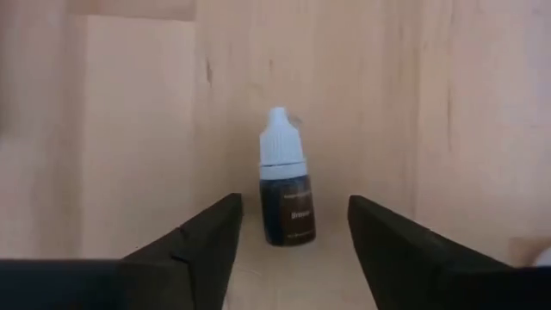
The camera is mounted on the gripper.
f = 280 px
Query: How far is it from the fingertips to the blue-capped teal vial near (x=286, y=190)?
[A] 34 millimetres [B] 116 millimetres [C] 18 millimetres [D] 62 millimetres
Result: C
